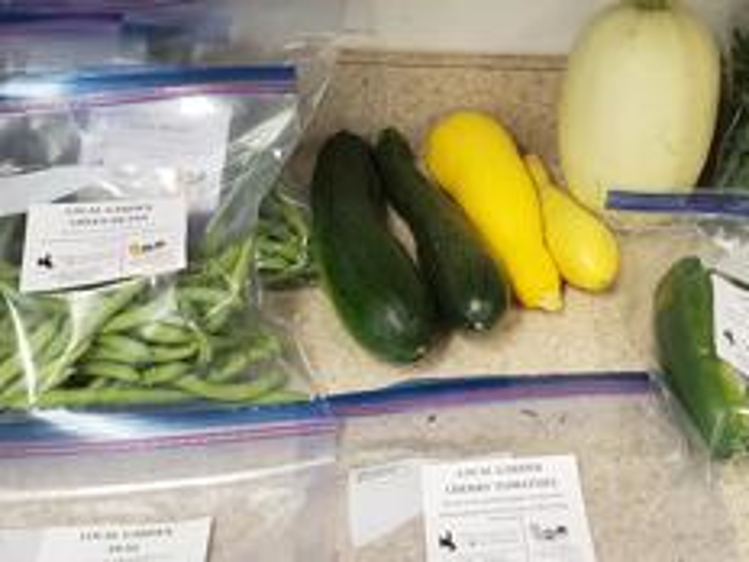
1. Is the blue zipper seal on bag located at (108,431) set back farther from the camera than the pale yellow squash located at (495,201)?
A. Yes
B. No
B. No
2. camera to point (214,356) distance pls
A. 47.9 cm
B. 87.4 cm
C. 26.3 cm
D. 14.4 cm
B. 87.4 cm
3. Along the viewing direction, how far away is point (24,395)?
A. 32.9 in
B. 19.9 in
A. 32.9 in
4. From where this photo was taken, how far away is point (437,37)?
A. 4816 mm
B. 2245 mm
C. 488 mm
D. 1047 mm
D. 1047 mm
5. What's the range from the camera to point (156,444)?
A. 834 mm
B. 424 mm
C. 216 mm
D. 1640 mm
A. 834 mm
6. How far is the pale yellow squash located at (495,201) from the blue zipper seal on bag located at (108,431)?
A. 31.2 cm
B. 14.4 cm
A. 31.2 cm
